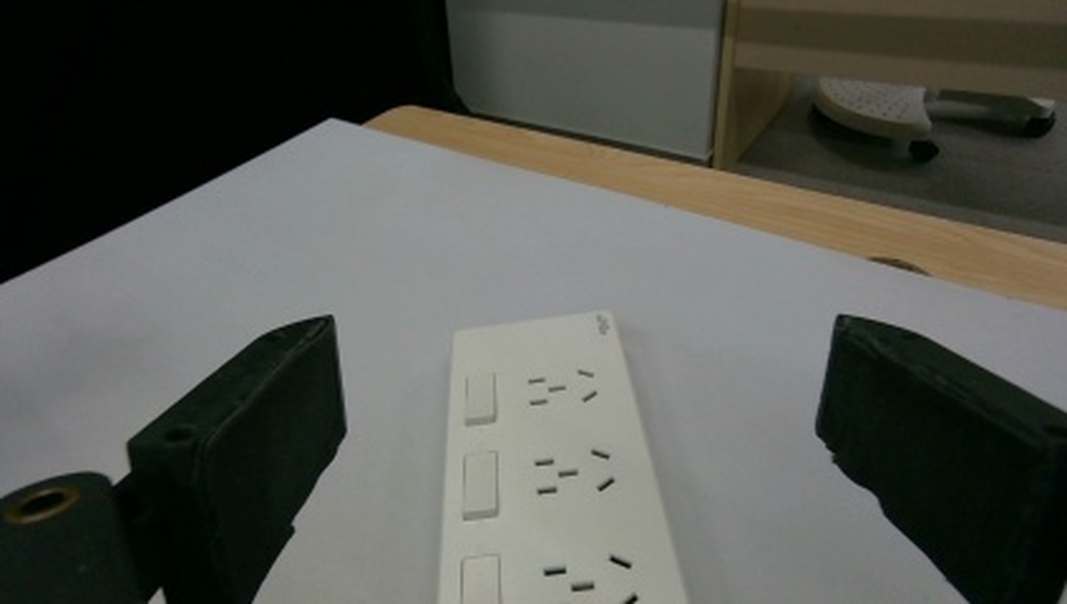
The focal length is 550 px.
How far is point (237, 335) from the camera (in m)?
0.345
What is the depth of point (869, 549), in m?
0.206
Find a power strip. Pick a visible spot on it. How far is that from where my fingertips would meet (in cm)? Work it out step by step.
Where the fingertips would meet: pixel (575, 333), depth ≈ 11.2 cm
Power strip: pixel (554, 534), depth ≈ 20.0 cm
Forward = object depth - fingertip depth = 20.0 - 11.2 = 8.8 cm
Right of the fingertips ≈ -0.1 cm
Down from the fingertips ≈ 7.9 cm
Distance = √(forward² + right² + down²) = √(8.8² + (-0.1)² + 7.9²) = 11.8 cm
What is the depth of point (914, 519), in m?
0.077
